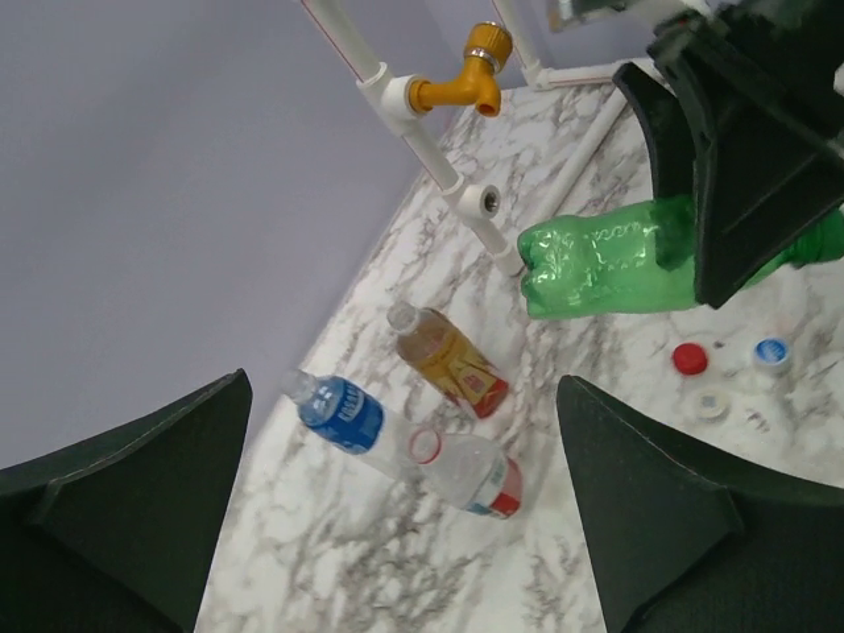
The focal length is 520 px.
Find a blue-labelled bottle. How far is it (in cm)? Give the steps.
Position in the image: (335, 408)
Opposite edges: (335, 446), (368, 395)
Span in the image = √((368 − 335)² + (446 − 395)²) = 61 px
Physical span ≈ 6.0 cm
Distance = focal length × physical span / span in the image = 520 × 6.0 / 61 = 51.1 cm
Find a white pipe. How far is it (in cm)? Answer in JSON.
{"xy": [567, 178], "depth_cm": 72.0}
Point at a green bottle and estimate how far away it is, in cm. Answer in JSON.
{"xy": [623, 260], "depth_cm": 28.1}
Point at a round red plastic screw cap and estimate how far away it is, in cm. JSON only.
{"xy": [690, 359], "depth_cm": 50.3}
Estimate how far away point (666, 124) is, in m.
0.28
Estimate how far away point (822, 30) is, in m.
0.22
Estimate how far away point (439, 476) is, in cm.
43.5
